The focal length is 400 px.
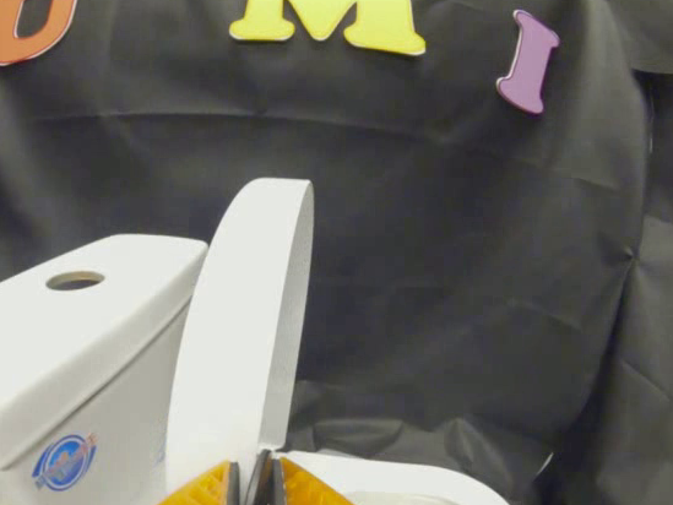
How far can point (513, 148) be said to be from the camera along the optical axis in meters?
0.85

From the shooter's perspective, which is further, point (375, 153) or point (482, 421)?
point (482, 421)

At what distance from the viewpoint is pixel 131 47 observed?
70.0 cm

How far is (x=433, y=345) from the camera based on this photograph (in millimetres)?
1042

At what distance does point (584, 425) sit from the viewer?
962 mm

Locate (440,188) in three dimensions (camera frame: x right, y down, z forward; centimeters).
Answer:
(24.5, -17.5, 88.8)

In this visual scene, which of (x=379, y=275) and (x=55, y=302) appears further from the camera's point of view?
(x=379, y=275)

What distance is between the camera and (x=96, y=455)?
0.18 meters

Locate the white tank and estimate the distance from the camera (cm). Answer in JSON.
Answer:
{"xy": [15, 365], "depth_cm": 13.5}

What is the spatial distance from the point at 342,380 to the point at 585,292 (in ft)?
2.51

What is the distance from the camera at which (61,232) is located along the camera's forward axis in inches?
32.49

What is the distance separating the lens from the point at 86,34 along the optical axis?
663mm

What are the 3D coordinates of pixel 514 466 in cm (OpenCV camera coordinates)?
(67.1, 79.5, 107.7)

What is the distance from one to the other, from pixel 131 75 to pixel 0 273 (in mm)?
731

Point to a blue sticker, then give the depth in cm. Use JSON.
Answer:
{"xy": [61, 462], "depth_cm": 14.4}

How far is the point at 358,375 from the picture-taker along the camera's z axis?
107.7 cm

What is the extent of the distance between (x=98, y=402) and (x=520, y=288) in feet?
3.28

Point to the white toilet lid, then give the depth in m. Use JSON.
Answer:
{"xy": [248, 319], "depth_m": 0.144}

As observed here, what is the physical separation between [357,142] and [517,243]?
0.48 meters

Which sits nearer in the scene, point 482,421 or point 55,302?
point 55,302
